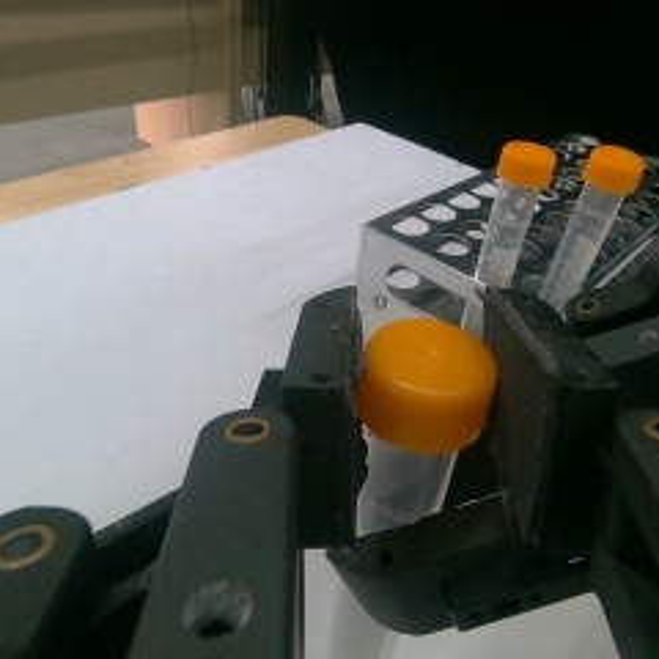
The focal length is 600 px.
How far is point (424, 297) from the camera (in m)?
0.287
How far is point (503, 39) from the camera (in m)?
1.081
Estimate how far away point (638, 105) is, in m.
0.947
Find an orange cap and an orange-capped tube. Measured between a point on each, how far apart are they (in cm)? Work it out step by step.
Orange cap: pixel (616, 166), depth ≈ 22.5 cm
Orange-capped tube: pixel (426, 385), depth ≈ 9.4 cm
Difference in the image plane ≈ 11.2 cm
Depth difference = 22.5 - 9.4 = 13.1 cm
Total distance = √(difference in the image plane² + depth difference²) = √(11.2² + 13.1²) = 17.2 cm
